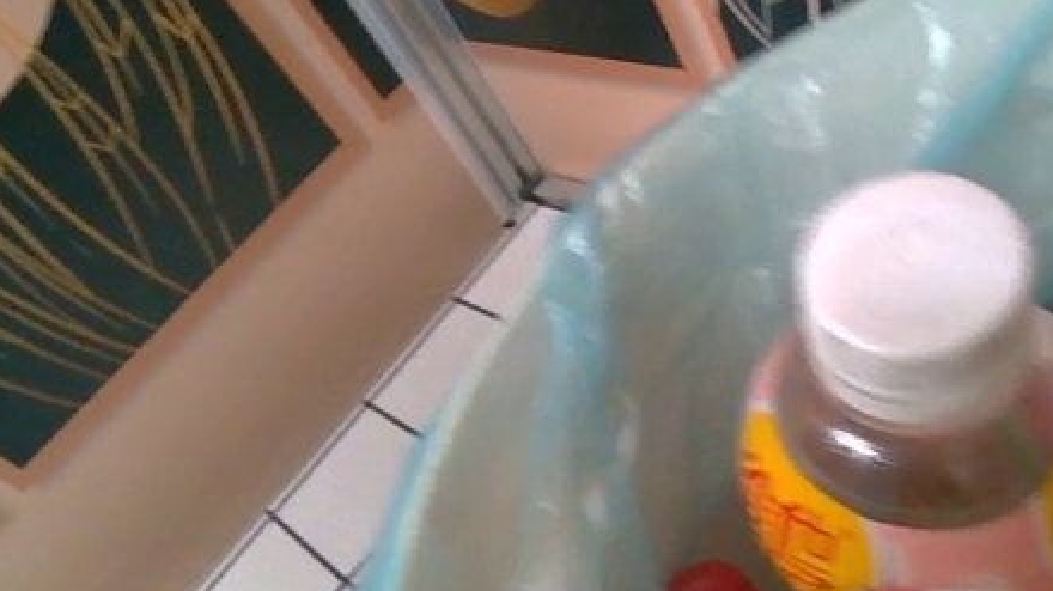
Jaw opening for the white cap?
2.9 cm.

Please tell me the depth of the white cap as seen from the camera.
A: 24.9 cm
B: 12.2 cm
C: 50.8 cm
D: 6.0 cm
B

